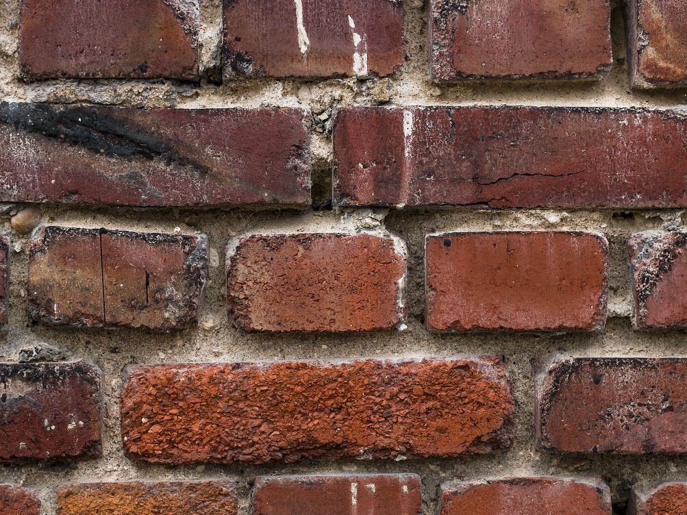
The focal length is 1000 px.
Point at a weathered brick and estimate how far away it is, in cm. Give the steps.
Pixel: (316, 411)
Edges: (123, 415), (512, 405)
Apparent size = √((512 − 123)² + (415 − 405)²) = 389 px
True size ≈ 24.5 cm
Depth = focal length × true size ÷ apparent size = 1000 × 24.5 ÷ 389 = 63.0 cm
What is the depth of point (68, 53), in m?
0.627
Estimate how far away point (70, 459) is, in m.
0.633
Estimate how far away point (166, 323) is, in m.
0.627
